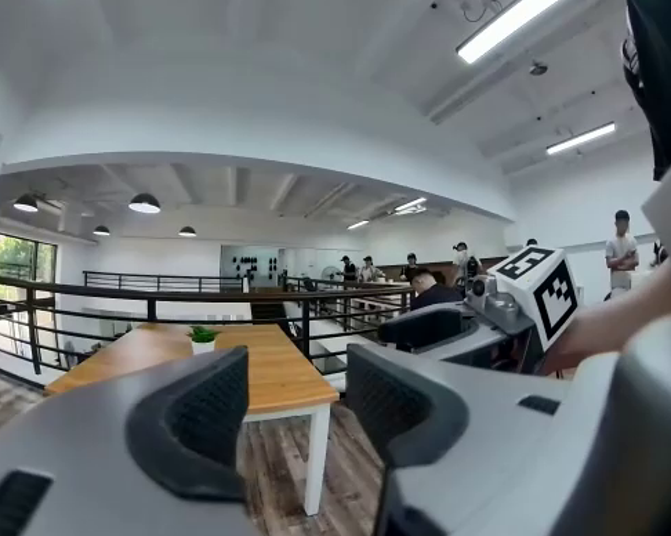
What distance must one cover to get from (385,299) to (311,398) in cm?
273.8

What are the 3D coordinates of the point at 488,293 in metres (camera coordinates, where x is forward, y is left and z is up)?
(0.203, -0.161, -0.029)

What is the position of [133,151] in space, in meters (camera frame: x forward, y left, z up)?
(1.073, 1.649, 0.956)

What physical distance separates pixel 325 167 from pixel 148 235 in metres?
6.87

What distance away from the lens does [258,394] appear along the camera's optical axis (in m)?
0.63

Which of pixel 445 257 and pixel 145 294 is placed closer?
pixel 145 294

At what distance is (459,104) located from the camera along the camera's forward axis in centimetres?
227.8

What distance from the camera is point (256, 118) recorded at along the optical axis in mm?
1574

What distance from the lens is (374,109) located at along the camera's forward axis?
88.35 inches

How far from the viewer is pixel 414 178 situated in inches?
95.50

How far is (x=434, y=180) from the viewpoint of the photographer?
8.546 feet

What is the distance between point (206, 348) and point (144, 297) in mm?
991

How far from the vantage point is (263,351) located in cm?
101.2

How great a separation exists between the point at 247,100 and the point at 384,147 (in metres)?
1.61

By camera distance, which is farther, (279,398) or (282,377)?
(282,377)

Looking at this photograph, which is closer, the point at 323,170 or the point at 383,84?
the point at 323,170

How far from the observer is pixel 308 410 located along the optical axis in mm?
637

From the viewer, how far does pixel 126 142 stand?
103.6cm

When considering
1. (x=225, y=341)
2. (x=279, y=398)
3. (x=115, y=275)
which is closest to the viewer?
(x=279, y=398)

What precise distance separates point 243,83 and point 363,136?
143.4 cm

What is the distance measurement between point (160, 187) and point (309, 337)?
5721mm

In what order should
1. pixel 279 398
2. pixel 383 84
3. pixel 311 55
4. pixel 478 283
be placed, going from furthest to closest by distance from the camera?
1. pixel 383 84
2. pixel 311 55
3. pixel 279 398
4. pixel 478 283

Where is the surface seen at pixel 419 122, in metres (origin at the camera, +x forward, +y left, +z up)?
(2.597, -1.296, 2.070)
